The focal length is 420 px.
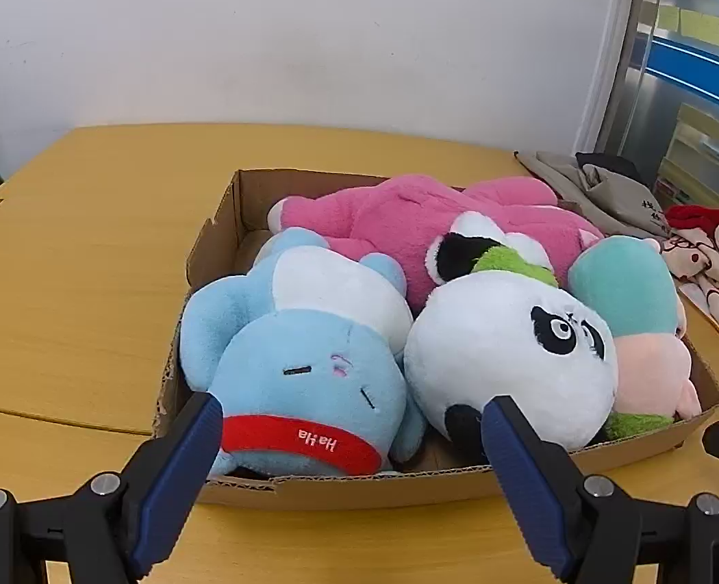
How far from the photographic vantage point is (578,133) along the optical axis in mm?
924

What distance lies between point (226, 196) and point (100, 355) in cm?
18.7

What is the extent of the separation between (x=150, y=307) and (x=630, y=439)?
408 millimetres

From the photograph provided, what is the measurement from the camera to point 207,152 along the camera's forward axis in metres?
0.67

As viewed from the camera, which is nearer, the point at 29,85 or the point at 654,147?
the point at 29,85

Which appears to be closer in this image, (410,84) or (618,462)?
(618,462)

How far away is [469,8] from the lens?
2.339 feet

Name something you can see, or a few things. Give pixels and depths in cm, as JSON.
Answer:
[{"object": "wooden table", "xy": [7, 304], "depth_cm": 32.3}]

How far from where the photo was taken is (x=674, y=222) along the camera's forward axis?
0.60 metres

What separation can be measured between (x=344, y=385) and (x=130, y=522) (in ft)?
0.50

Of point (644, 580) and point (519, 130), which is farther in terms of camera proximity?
point (519, 130)

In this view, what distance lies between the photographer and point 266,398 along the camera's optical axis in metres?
0.20

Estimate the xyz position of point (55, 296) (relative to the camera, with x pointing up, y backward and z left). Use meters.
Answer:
(-0.006, -0.348, 0.307)

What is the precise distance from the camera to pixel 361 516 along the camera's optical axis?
0.787ft

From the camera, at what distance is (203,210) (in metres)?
0.51

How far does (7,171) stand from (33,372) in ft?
2.72

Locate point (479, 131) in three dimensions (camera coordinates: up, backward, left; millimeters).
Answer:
(369, -896, -278)

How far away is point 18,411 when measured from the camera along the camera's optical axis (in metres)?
0.24
